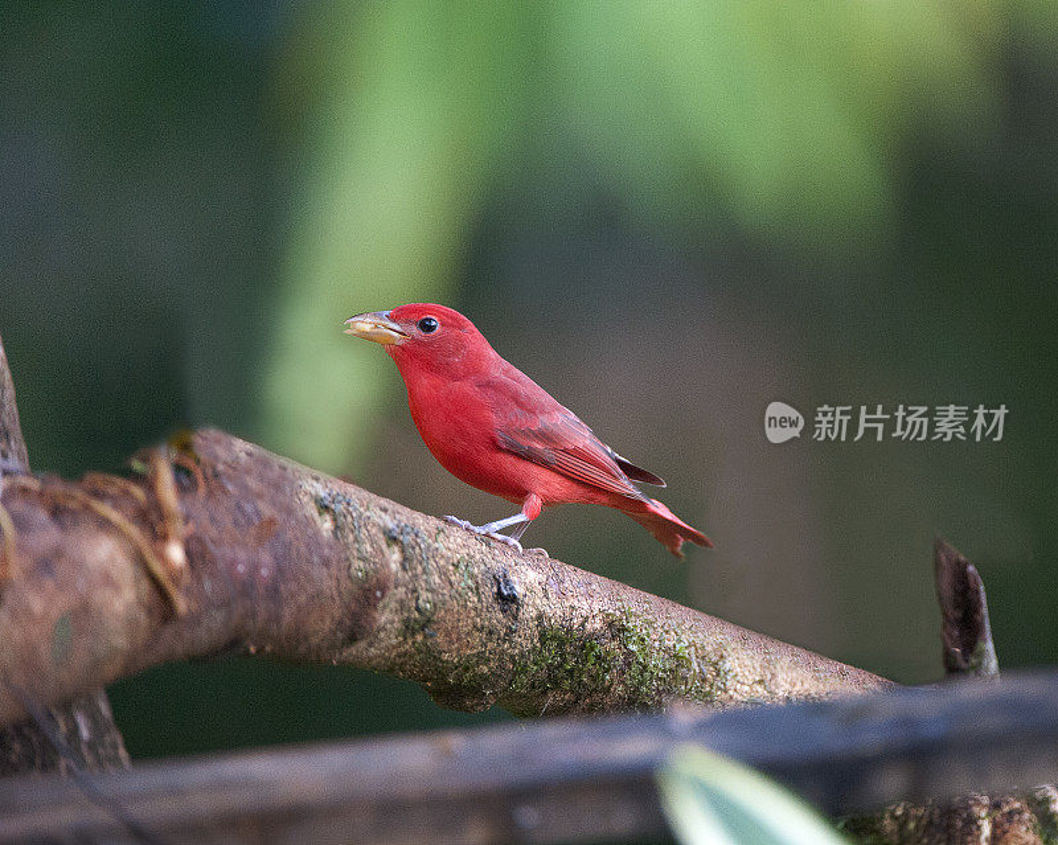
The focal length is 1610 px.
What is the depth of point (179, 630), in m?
0.45
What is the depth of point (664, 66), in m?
0.77
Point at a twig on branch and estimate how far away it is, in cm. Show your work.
Position in the image: (963, 615)
Endpoints: (939, 537), (976, 675)
Apparent span = √((976 − 939)² + (675 − 537)²) = 143 px
Actual span ≈ 5.5 cm
Depth = focal length × actual span / apparent span = 1610 × 5.5 / 143 = 61.9 cm
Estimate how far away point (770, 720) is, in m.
0.39
